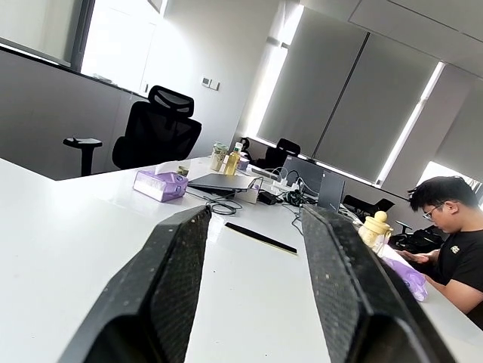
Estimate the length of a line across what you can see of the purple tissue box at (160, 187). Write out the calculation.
Real span: about 7.5 cm
Edge pixels: (159, 201), (161, 174)
Apparent span = sqrt((161 - 159)^2 + (201 - 174)^2) = 27 px
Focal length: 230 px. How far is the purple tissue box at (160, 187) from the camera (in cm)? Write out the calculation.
Depth = focal length * real span / apparent span = 230 * 7.5 / 27 = 63.9 cm
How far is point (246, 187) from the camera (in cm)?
83.4
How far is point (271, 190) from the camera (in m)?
1.282
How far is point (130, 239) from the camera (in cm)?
42.3
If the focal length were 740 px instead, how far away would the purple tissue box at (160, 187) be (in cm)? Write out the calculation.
Depth = focal length * real span / apparent span = 740 * 7.5 / 27 = 205.6 cm
